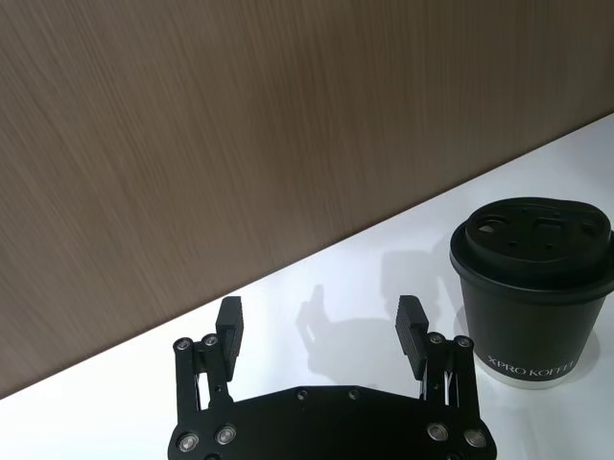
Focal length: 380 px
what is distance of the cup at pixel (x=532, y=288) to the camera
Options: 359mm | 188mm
188mm
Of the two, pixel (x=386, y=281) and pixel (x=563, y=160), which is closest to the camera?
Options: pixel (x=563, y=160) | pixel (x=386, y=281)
pixel (x=386, y=281)
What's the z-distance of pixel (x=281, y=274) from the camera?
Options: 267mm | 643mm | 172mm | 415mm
415mm
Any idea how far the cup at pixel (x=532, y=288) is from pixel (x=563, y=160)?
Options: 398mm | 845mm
398mm
